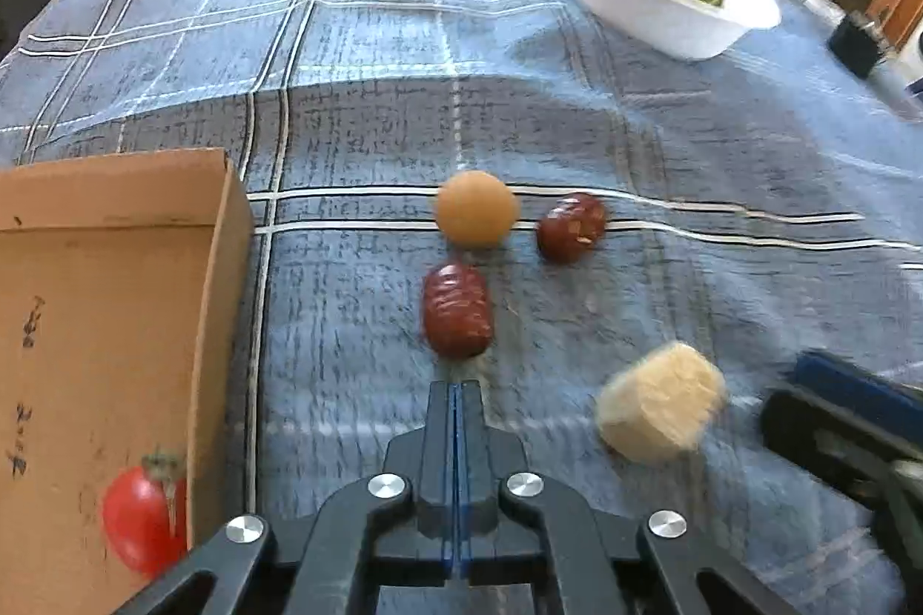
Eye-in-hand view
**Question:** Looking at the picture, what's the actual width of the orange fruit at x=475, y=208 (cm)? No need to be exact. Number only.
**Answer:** 3

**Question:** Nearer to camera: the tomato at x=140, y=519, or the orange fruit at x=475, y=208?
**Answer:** tomato

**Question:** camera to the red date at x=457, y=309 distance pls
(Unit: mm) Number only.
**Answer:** 129

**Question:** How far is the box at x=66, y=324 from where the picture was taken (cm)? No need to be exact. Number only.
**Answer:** 13

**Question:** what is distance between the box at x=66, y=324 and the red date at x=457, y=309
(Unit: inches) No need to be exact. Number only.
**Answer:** 6

